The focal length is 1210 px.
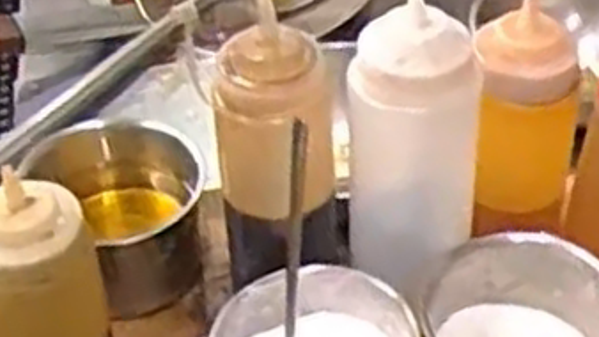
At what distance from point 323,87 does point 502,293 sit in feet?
0.612

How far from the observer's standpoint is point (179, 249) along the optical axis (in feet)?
2.603

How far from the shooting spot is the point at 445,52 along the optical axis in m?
0.661

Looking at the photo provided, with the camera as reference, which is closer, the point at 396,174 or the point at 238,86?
the point at 238,86

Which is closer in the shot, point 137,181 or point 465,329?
point 465,329

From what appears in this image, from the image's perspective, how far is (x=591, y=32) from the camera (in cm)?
95.4

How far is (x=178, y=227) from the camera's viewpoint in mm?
787

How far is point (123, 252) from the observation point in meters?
0.795

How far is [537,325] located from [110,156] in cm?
31.7

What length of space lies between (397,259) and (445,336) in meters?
0.071

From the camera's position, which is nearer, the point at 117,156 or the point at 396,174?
the point at 396,174

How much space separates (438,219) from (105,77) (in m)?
0.356

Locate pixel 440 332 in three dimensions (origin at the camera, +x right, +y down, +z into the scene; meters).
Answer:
(0.087, 0.101, 0.743)

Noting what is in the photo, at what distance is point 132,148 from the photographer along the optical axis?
2.806ft

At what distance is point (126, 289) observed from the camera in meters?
0.804

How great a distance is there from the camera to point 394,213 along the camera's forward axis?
2.562 ft

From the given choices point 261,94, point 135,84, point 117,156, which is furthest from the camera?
point 135,84

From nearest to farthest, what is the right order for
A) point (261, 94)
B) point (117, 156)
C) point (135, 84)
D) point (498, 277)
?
point (261, 94), point (498, 277), point (117, 156), point (135, 84)

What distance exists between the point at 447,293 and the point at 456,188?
0.065 metres

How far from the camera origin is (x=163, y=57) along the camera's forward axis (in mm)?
1026

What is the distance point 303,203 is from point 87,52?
0.377 m

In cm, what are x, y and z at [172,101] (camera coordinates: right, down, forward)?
(-10.5, -5.5, 100.7)

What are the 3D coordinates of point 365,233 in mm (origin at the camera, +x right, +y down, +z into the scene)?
(44, 43, 800)
